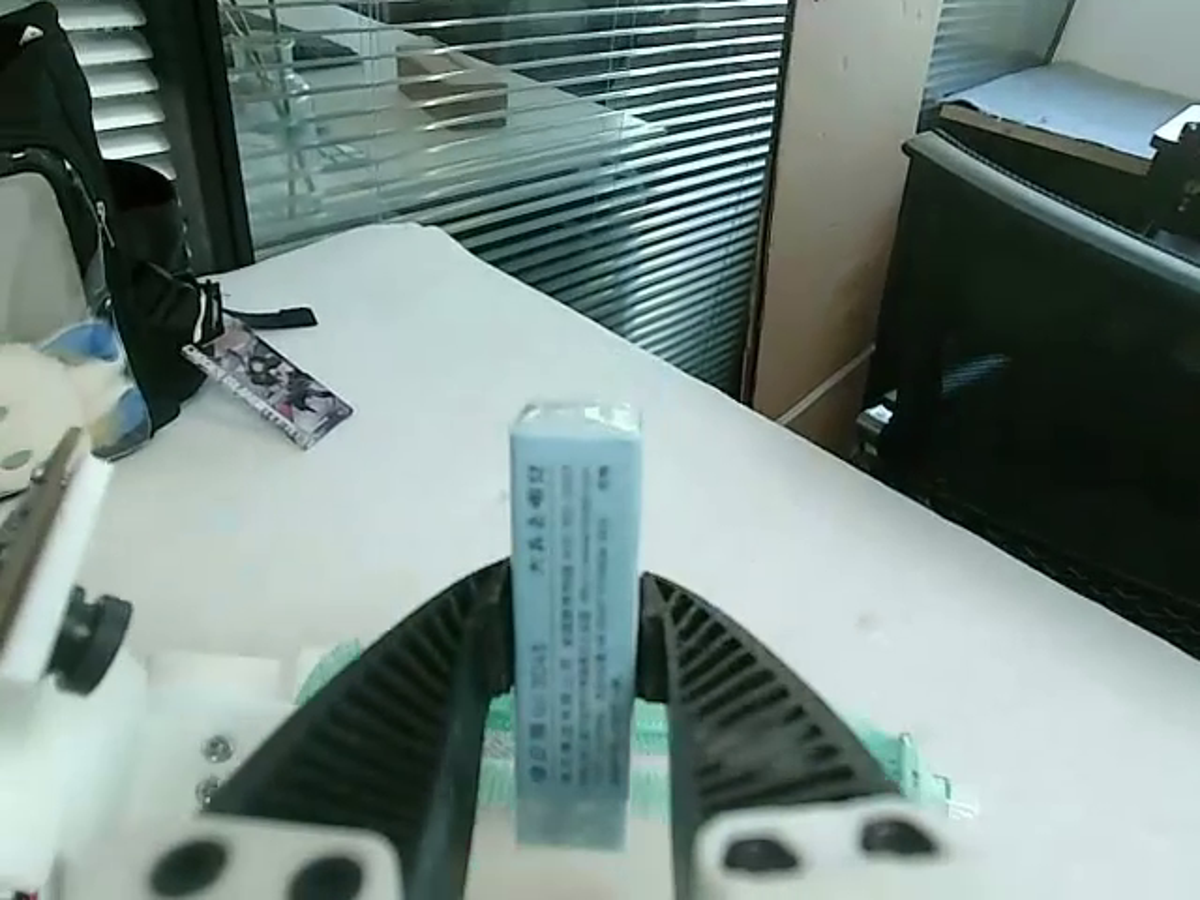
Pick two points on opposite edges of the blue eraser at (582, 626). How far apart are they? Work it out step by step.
Physical size ≈ 1.8 cm
Edges: (514, 626), (638, 626)
Apparent size = 638 - 514 = 124 px
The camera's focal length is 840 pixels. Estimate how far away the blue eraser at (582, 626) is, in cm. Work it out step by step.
Depth = focal length × physical size / apparent size = 840 × 1.8 / 124 = 12.2 cm
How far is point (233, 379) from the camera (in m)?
0.550
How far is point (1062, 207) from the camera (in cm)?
49.8
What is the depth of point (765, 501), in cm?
54.7
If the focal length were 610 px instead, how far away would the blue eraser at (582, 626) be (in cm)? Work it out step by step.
Depth = focal length × physical size / apparent size = 610 × 1.8 / 124 = 8.9 cm
